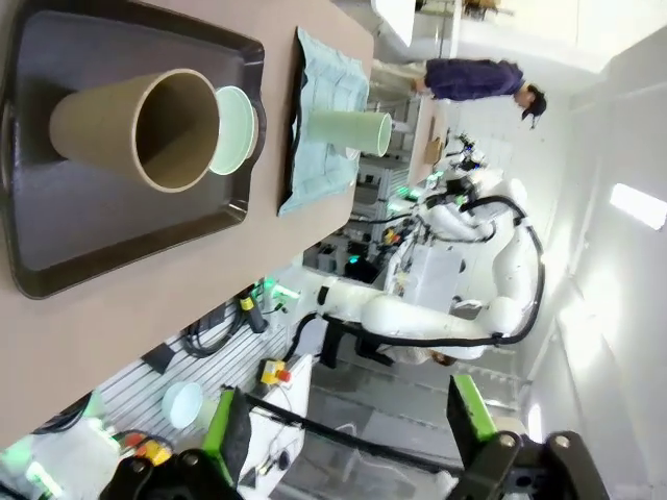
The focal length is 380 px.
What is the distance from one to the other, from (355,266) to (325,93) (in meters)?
2.725

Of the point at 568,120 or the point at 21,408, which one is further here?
the point at 568,120

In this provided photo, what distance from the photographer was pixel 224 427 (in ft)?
0.359

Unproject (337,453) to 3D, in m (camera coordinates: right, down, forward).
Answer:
(0.051, 2.021, 3.509)

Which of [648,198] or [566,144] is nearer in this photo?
[648,198]

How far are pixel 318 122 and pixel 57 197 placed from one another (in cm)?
54.6

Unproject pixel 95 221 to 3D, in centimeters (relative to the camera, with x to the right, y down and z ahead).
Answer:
(-25.5, -3.8, 35.1)

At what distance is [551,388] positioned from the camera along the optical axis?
338.1 centimetres

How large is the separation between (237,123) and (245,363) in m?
0.803

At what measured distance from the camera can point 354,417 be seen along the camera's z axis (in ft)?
12.733

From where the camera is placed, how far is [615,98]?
2907 mm

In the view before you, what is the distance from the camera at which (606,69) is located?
3030 mm

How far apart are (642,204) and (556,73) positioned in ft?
7.243

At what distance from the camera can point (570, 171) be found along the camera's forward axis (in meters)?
4.377

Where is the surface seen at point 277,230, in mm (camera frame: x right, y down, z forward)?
(-112, -52, 768)

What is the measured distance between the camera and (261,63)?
0.512 meters

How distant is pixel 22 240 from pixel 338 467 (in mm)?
3753

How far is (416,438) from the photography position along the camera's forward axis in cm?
368.0

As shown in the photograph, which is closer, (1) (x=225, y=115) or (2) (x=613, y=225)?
(1) (x=225, y=115)

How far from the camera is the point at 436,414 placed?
3974mm

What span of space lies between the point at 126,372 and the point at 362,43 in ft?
3.193

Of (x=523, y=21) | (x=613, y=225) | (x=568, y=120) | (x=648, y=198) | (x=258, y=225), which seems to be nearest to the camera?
(x=258, y=225)

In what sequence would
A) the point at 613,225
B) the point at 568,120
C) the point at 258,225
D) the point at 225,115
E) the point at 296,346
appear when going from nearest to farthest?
the point at 225,115 → the point at 258,225 → the point at 296,346 → the point at 613,225 → the point at 568,120
